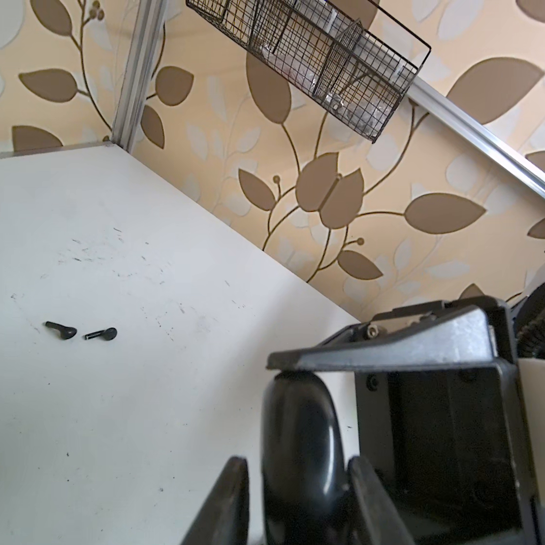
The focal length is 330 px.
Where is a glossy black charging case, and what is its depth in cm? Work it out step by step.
Position in the image: (299, 454)
Opposite edges: (262, 479), (348, 474)
Apparent size = √((348 - 262)² + (479 - 474)²) = 86 px
Real size ≈ 2.0 cm
Distance from the camera = focal length · real size / apparent size = 330 · 2.0 / 86 = 7.7 cm
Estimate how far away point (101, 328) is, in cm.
40.0
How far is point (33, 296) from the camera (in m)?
0.384
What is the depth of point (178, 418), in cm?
37.4
